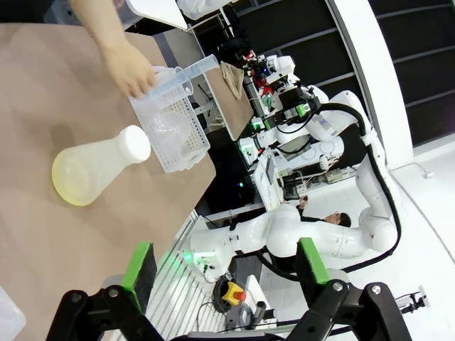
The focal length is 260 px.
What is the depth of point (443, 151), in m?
3.703
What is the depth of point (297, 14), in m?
3.905
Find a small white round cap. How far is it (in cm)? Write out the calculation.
Position in the image: (133, 140)
Edges: (126, 128), (143, 161)
Apparent size = √((143 − 126)² + (161 − 128)²) = 37 px
Physical size ≈ 5.1 cm
Depth = focal length × physical size ÷ apparent size = 260 × 5.1 ÷ 37 = 35.8 cm
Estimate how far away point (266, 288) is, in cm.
308.8
